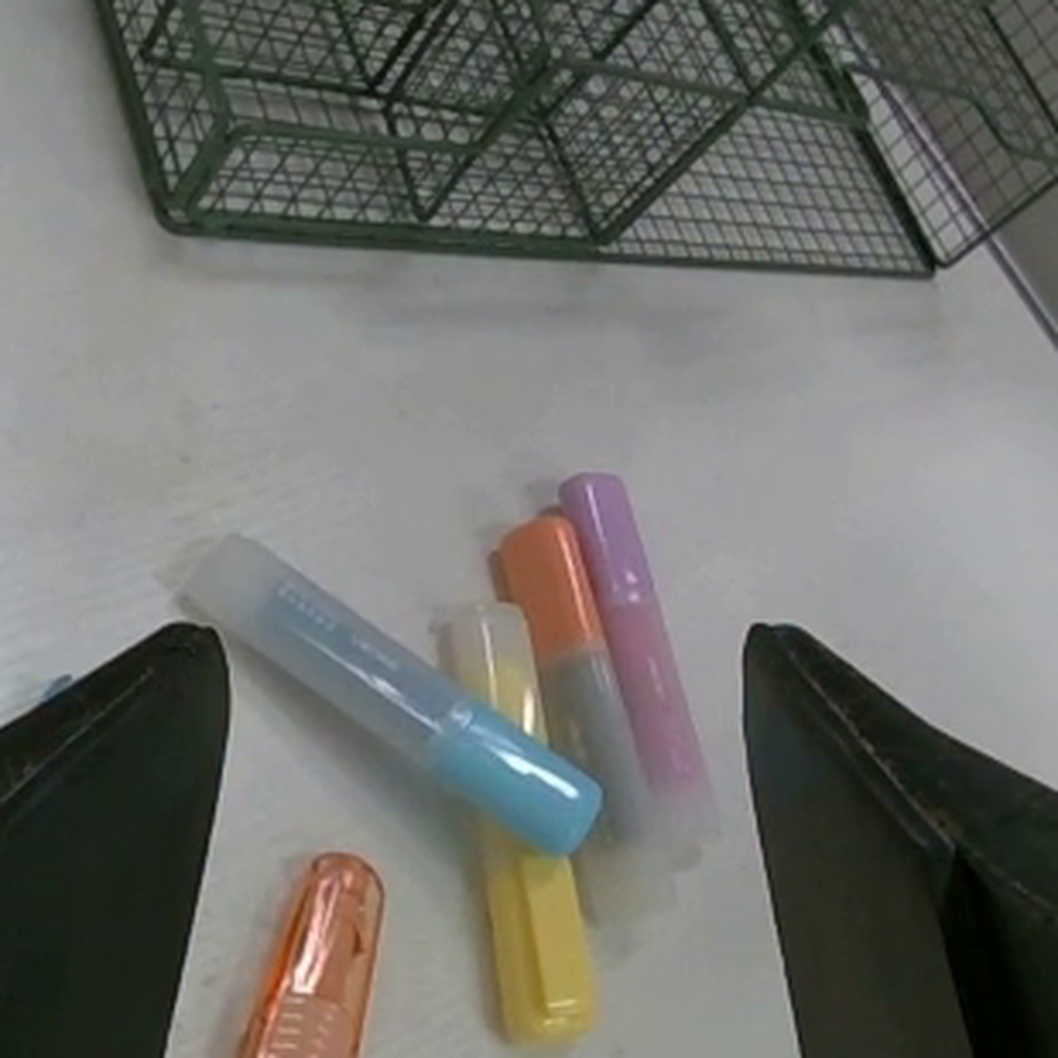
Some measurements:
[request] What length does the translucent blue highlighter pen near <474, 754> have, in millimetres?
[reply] 119 millimetres.
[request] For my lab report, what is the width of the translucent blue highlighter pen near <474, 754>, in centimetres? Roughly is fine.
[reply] 2 centimetres.
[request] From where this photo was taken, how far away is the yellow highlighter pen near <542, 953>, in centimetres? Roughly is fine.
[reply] 33 centimetres.
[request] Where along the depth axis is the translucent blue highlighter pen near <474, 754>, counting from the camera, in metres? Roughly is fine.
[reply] 0.33 metres.
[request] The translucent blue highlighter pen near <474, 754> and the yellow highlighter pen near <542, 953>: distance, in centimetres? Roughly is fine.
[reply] 5 centimetres.
